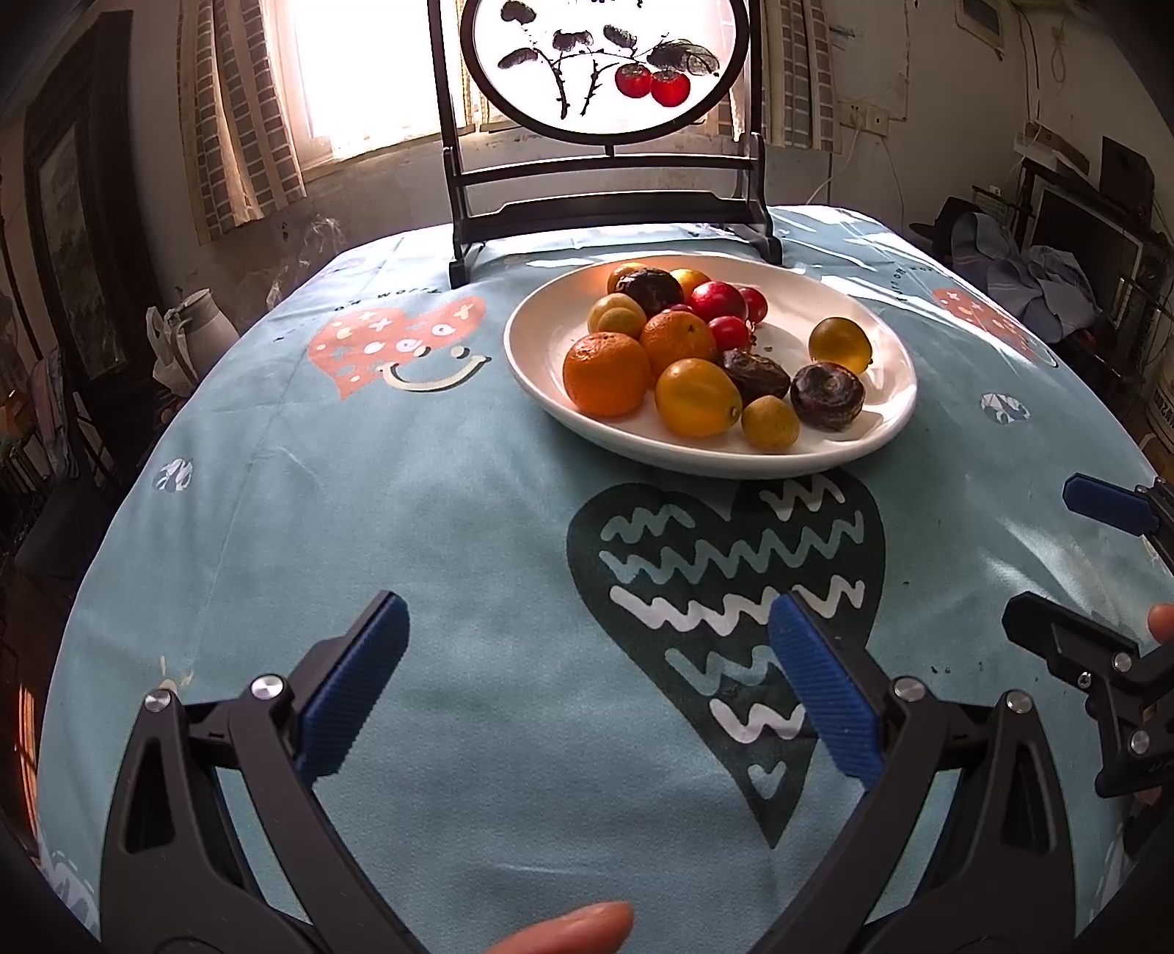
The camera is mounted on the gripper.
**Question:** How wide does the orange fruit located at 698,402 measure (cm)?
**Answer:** 3.7 cm

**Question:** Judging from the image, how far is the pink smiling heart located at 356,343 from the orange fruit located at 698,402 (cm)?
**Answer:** 27.7 cm

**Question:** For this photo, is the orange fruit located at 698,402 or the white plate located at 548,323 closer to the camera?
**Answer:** the orange fruit

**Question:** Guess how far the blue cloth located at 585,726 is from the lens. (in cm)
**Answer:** 13.5 cm

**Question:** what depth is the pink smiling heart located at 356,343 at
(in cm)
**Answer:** 32.4 cm

